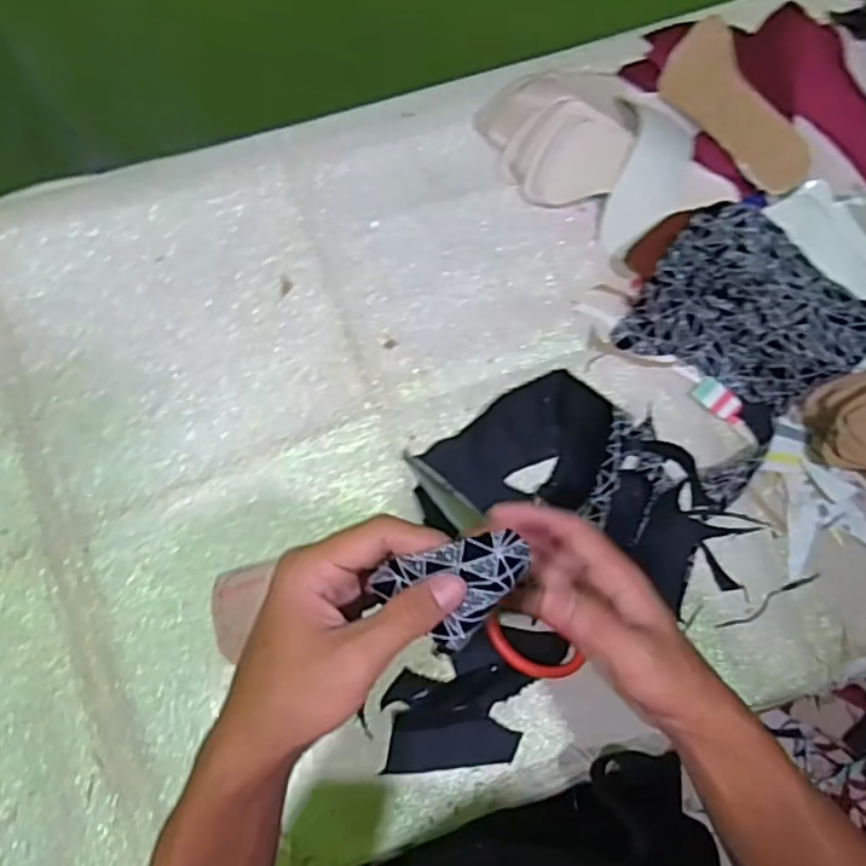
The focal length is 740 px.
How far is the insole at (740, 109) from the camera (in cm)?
65.8
